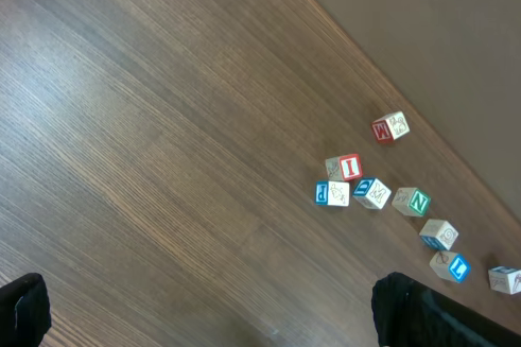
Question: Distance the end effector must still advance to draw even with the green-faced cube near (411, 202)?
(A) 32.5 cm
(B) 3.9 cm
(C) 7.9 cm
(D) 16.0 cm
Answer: A

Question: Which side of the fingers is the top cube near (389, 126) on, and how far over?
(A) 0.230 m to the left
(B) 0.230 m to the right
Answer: B

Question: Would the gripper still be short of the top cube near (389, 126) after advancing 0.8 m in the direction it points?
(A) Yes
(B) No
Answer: B

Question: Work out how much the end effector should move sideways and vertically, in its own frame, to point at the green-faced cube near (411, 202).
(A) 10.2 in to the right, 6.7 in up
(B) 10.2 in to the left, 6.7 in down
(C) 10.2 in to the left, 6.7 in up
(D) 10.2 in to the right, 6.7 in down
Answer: D

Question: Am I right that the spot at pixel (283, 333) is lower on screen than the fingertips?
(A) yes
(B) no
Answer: A

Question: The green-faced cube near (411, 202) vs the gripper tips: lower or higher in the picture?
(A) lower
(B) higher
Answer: B

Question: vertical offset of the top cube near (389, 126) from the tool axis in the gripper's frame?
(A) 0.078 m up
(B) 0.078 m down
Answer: B

